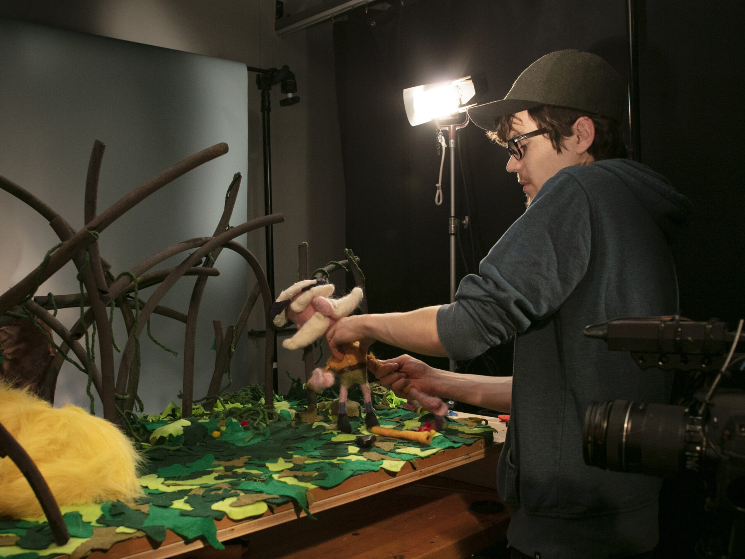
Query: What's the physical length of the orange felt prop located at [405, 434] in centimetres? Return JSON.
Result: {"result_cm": 14}
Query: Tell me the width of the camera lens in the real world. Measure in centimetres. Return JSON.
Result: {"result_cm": 8}
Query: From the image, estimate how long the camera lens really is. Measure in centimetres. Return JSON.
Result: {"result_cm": 12}
